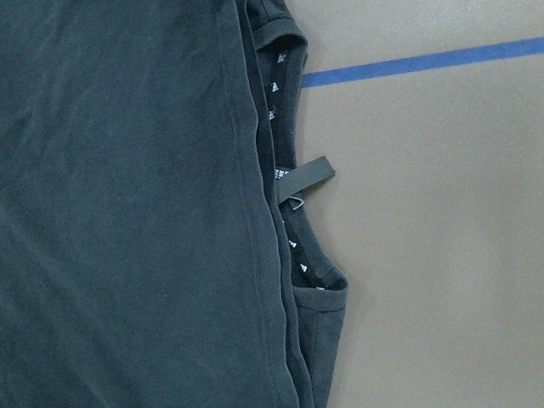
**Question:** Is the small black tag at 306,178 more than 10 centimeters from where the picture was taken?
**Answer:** yes

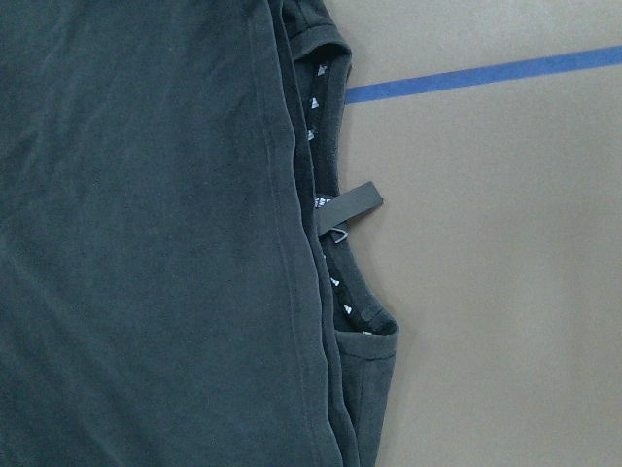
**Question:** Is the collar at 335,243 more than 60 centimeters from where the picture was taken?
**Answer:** no

